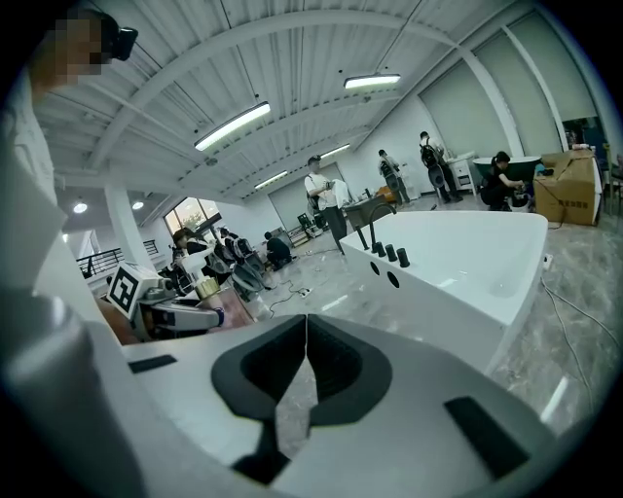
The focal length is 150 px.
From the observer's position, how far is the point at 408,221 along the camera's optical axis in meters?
1.12

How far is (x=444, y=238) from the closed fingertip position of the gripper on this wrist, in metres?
0.90

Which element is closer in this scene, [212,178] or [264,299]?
[264,299]

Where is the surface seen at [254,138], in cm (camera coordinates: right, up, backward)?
(-110.7, 208.0, -240.4)

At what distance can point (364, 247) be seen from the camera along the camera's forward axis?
1.03 metres

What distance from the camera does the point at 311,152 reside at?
4320 mm

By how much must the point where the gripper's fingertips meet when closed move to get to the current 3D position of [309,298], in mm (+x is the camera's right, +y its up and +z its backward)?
(-22, -651, -1769)

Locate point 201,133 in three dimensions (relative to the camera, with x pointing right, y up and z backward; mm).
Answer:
(-1694, 1727, -1636)

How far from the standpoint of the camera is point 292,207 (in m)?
5.04

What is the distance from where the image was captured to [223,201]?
4222mm

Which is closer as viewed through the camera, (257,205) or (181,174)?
(181,174)

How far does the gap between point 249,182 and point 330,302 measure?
15.078 ft

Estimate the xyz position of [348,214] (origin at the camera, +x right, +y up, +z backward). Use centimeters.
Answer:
(73.3, 60.9, -285.7)

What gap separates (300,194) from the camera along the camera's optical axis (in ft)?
16.31

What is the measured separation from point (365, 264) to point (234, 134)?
3.02 meters

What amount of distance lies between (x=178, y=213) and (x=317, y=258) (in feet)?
17.65

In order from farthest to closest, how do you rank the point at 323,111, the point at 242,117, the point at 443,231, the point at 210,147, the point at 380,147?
the point at 380,147 > the point at 323,111 > the point at 210,147 > the point at 242,117 > the point at 443,231

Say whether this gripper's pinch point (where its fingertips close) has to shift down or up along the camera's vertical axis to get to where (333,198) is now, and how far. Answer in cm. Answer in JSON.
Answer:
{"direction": "up", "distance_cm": 82.3}

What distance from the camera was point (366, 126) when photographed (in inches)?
163.92

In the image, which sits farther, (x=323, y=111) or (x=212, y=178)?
(x=212, y=178)

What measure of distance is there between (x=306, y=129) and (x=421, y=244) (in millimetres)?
3876

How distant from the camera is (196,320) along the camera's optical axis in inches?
5.84

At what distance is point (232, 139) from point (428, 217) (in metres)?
3.27

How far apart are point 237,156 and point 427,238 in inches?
147.90

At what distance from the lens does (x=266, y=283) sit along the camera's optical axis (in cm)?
325.7

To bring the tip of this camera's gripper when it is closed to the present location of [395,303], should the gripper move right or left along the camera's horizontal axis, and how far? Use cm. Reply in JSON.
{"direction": "right", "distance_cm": 57.0}

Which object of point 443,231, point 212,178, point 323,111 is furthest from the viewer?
point 212,178
